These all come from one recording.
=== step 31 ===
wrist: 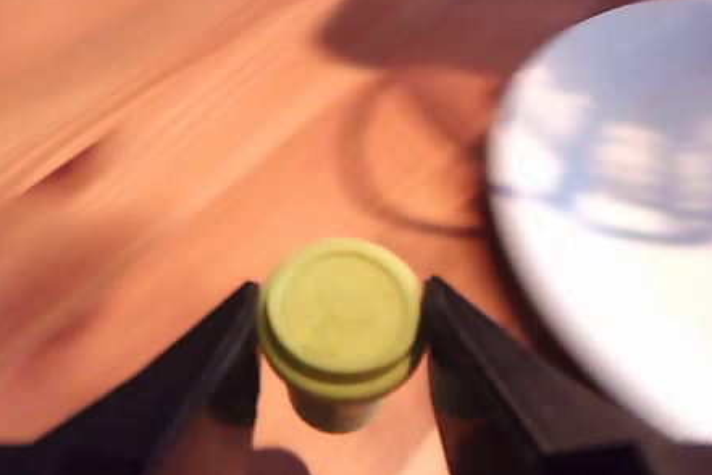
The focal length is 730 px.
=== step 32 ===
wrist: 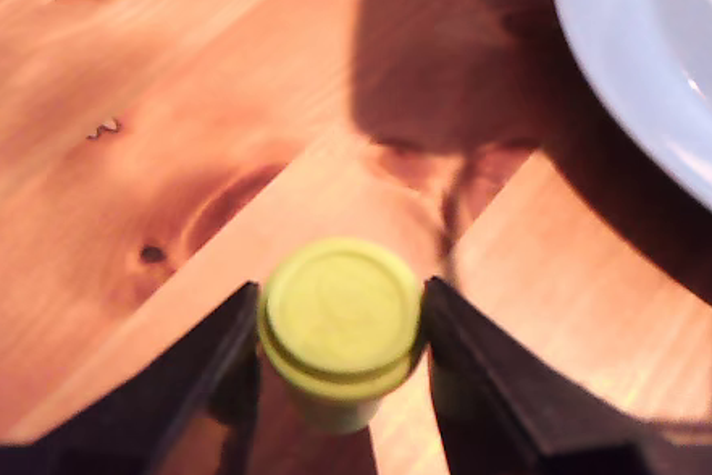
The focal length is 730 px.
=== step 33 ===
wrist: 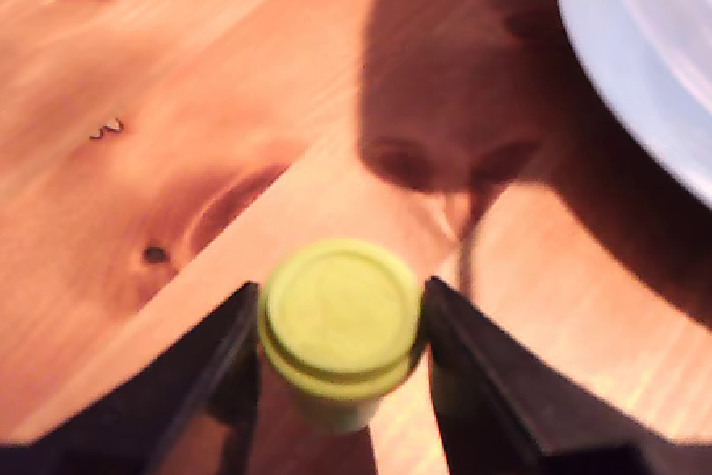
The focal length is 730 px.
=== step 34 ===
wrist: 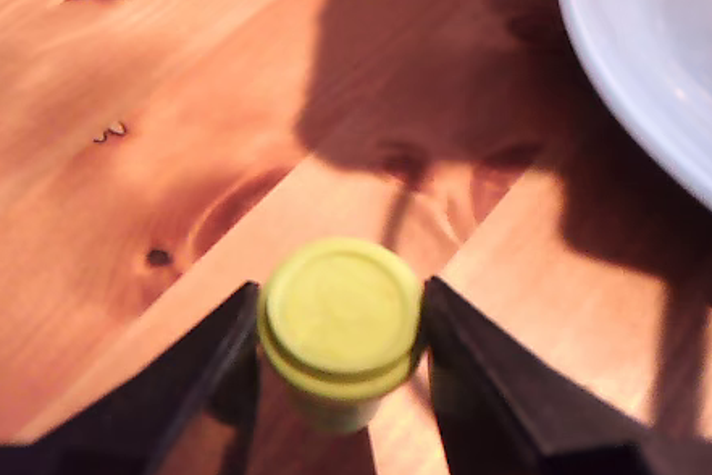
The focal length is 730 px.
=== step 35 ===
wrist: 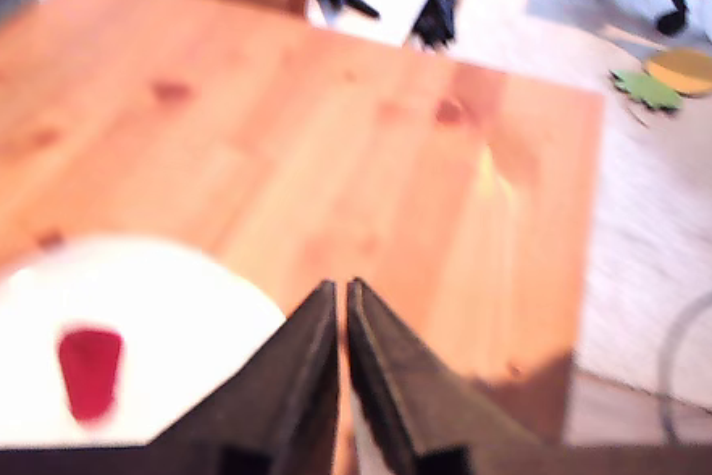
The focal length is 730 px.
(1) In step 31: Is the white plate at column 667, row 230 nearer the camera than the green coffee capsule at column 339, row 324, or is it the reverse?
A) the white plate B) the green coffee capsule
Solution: B
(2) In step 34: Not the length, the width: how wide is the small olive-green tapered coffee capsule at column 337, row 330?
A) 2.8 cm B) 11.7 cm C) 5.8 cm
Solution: A
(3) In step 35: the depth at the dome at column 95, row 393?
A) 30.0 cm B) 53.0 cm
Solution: A
